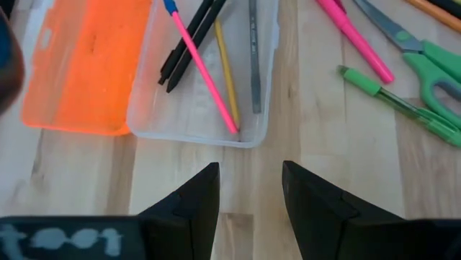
**If this photo were cropped to just its left half, would most of the pink marker @ (341, 15) survive the crop?**
No

**If a wiper moved rightward across the whole photo, which would it pass later, the pink marker @ (341, 15) or the green pen @ (436, 123)?**
The green pen

**If this photo is mirrored horizontally, which side of the yellow pencil @ (218, 28) will the green pen @ (436, 123) be on, right or left?**
Left

